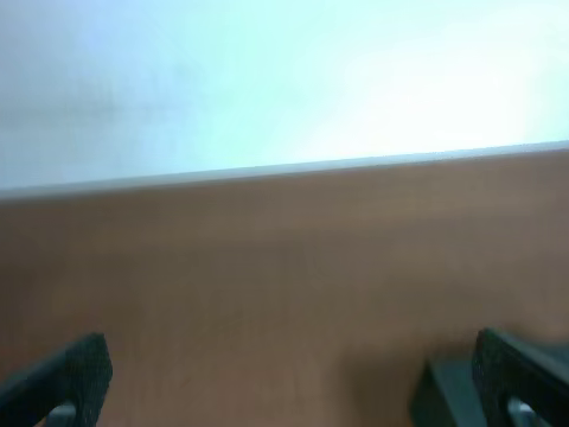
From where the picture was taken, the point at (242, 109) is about 57.3 cm away.
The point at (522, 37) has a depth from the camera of 55.9 cm.
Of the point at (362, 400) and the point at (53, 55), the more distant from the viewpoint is the point at (53, 55).
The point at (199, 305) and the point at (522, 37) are 59.3 cm apart.
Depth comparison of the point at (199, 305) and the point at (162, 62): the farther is the point at (162, 62).
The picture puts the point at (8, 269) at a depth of 49.4 cm.
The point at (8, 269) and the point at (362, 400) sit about 45.8 cm from each other.
